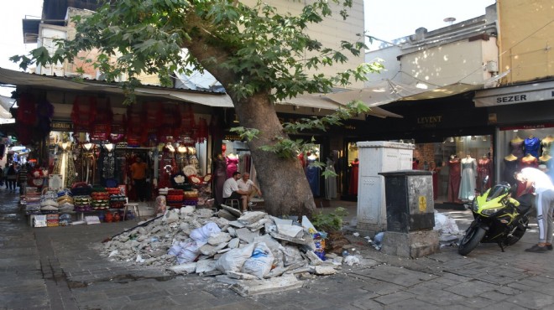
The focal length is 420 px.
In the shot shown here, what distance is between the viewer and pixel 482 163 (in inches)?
499

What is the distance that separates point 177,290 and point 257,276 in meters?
0.95

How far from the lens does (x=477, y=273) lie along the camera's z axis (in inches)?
218

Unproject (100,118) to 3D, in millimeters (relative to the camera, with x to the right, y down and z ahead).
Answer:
(-4627, -956, 10945)

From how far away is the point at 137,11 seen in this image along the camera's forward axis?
5.68 metres

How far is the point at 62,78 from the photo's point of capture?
903 centimetres

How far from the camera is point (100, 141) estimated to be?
11.6m

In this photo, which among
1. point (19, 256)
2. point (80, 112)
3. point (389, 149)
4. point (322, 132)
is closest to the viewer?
point (19, 256)

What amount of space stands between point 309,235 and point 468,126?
8869 millimetres

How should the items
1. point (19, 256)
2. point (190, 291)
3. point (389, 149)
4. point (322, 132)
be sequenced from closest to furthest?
point (190, 291), point (19, 256), point (389, 149), point (322, 132)

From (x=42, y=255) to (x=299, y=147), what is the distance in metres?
4.40

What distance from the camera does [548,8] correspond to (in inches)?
452

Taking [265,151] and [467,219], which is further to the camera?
[467,219]

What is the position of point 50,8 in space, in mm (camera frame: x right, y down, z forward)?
(-11214, -7261, 20719)

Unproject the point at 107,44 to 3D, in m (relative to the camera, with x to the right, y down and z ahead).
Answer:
(-2.92, -1.89, 7.17)

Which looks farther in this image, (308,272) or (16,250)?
(16,250)

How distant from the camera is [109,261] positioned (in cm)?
621

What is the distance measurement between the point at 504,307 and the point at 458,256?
7.61 ft

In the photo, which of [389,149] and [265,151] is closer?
[265,151]

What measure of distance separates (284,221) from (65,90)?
7458mm

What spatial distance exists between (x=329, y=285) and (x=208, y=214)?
331 centimetres

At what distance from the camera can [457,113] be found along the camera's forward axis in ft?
43.0

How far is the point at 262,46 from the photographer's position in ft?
22.4
